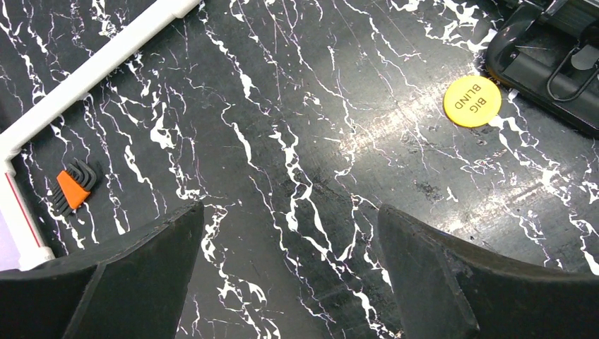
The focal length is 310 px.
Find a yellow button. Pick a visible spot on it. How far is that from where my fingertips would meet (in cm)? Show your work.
Where the fingertips would meet: pixel (289, 208), depth ≈ 14.9 cm
Yellow button: pixel (472, 94), depth ≈ 28.5 cm
Forward = object depth − fingertip depth = 28.5 − 14.9 = 13.6 cm
Right of the fingertips ≈ 17.1 cm
Down from the fingertips ≈ -9.1 cm
Distance = √(forward² + right² + down²) = √(13.6² + 17.1² + (-9.1)²) = 23.7 cm
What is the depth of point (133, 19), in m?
0.390
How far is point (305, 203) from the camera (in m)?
0.326
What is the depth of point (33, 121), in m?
0.403
